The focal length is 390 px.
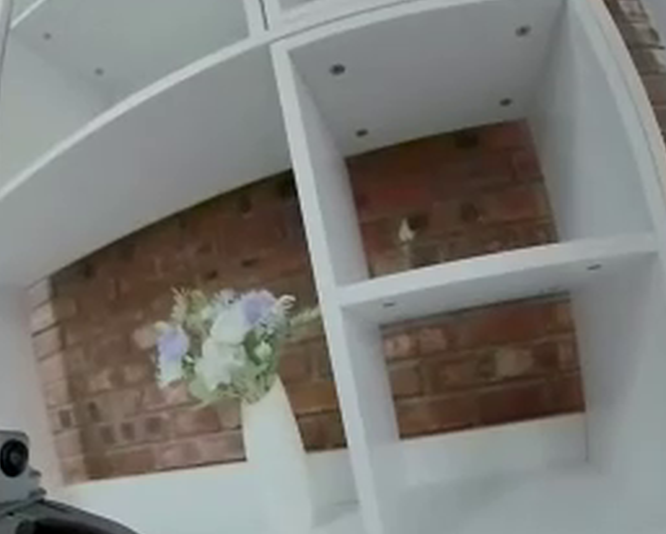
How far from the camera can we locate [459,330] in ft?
1.916

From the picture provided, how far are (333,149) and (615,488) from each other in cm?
51.2

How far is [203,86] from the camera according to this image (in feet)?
1.377

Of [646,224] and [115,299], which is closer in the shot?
[646,224]

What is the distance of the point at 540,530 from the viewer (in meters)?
0.277

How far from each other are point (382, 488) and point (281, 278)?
42.9 centimetres

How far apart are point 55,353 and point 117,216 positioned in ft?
1.392

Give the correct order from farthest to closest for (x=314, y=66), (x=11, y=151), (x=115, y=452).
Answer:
1. (x=115, y=452)
2. (x=11, y=151)
3. (x=314, y=66)

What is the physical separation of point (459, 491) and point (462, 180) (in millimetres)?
466

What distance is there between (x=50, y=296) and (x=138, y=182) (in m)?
0.488

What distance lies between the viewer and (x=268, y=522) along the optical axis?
0.422 meters

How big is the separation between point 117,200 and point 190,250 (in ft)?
0.585

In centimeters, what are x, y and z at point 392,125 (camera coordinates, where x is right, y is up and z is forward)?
(7.6, 18.7, 53.4)

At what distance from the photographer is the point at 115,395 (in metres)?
0.727

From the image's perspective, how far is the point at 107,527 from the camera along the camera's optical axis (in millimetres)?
149

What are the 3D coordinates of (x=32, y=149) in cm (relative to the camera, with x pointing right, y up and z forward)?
(-45.4, 21.4, 55.5)

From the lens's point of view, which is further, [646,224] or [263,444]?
[263,444]

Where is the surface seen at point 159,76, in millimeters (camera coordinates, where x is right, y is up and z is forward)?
(-321, 379, 743)

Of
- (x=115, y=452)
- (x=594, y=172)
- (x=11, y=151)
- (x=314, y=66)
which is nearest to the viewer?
(x=594, y=172)

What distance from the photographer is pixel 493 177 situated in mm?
620

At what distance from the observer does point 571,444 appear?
0.436 meters

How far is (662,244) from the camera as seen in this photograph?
0.872 feet

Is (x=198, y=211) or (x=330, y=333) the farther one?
(x=198, y=211)
